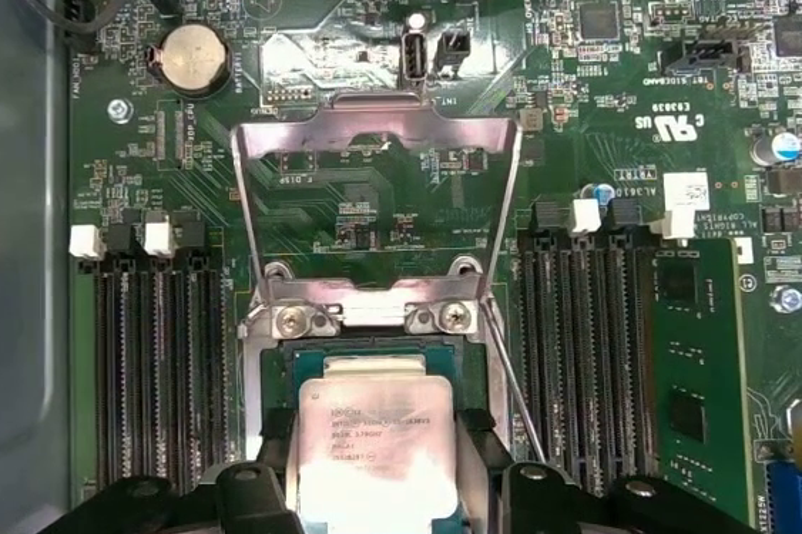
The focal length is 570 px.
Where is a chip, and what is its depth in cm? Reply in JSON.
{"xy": [597, 13], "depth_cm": 17.0}
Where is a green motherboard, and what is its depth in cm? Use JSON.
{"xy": [646, 80], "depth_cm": 16.8}
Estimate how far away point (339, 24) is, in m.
0.172
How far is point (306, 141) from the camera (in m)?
0.170
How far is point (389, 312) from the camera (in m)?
0.160
